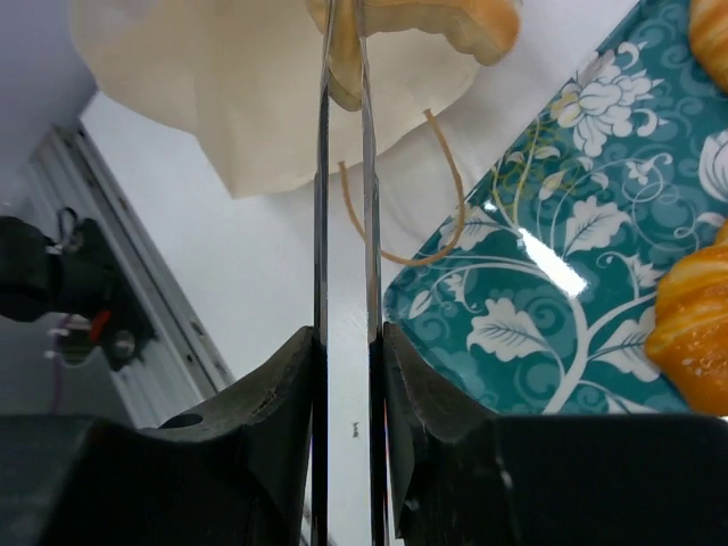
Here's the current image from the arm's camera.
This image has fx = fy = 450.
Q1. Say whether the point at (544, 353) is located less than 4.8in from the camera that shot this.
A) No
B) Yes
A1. A) No

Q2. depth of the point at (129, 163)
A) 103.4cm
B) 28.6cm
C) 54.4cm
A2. C) 54.4cm

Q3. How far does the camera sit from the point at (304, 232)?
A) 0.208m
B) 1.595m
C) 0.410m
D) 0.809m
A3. C) 0.410m

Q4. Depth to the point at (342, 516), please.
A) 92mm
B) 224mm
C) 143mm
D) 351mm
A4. D) 351mm

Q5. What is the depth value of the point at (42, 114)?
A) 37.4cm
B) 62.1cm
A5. B) 62.1cm

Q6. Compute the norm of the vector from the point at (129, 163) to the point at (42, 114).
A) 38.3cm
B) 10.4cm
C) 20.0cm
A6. C) 20.0cm

